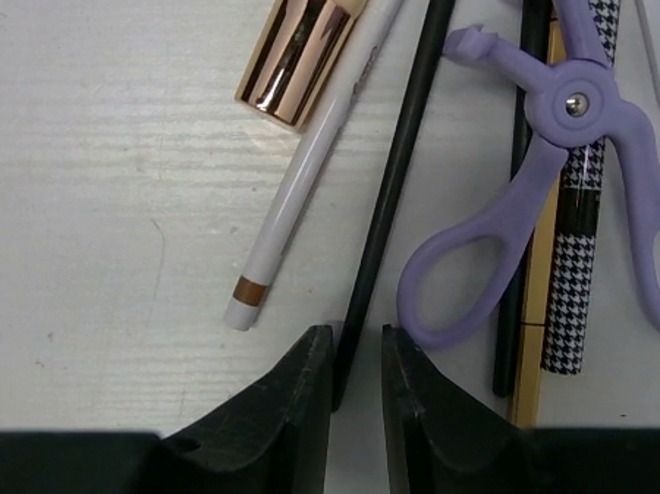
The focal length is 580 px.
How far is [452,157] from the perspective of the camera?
0.470ft

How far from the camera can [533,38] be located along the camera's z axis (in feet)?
0.436

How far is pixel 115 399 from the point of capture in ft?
0.514

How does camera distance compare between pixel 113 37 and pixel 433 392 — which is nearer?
pixel 433 392

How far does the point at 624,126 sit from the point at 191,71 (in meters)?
0.104

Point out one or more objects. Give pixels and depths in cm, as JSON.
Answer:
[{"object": "tan stick", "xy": [534, 351], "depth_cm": 13.9}, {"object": "houndstooth pencil", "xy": [574, 263], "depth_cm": 13.5}, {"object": "thin black pencil", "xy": [398, 145], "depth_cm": 14.1}, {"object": "gold cap", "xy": [299, 54], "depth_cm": 13.1}]

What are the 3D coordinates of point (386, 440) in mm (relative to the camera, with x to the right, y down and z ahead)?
(15, 50, 147)

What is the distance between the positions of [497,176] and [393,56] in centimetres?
3.9

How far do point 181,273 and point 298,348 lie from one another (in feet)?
0.146

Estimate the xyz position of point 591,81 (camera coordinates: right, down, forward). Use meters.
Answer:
(0.057, -0.036, 0.123)

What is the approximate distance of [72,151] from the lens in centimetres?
15.1

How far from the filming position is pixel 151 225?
0.151 meters

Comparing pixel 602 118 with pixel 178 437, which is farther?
pixel 602 118

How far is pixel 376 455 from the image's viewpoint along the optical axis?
153mm

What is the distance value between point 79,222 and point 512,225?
10.9 cm

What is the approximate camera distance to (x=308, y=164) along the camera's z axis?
14.2cm

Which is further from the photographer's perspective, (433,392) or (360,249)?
(360,249)

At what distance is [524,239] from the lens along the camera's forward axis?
0.439 ft
